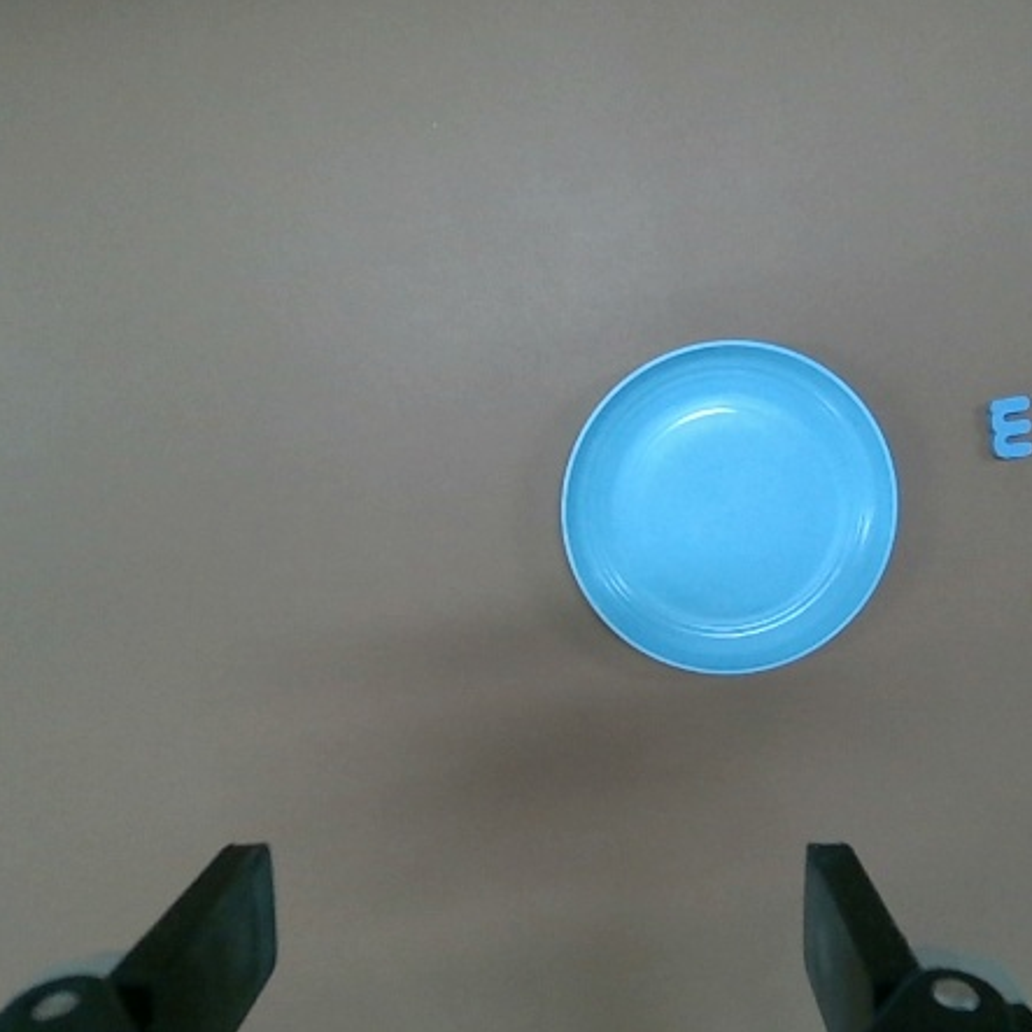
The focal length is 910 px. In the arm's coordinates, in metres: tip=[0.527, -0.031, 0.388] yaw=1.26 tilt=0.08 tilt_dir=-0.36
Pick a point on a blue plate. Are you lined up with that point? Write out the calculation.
Blue plate: pixel (727, 499)
Going straight down, the gripper lands at: (584, 524)
Offset right in the picture ≈ 0.087 m
Offset up in the picture ≈ 0.011 m
Picture right, in the arm's axes = (cos(yaw), sin(yaw)) = (cos(1.26), sin(1.26)) = (0.306, 0.952)
Picture up, in the arm's axes = (-sin(yaw), cos(yaw)) = (-0.952, 0.306)
Move = offset right × picture right + offset up × picture up = 0.087 × (0.306, 0.952) + 0.011 × (-0.952, 0.306) = (0.016, 0.086) m
Target = tip + move = (0.527, -0.031) + (0.016, 0.086) = (0.543, 0.055) m
Length of the move = √(0.016² + 0.086²) = 0.087 m
Lined up (within 0.02 m)? 0.087 ≥ 0.02, so no
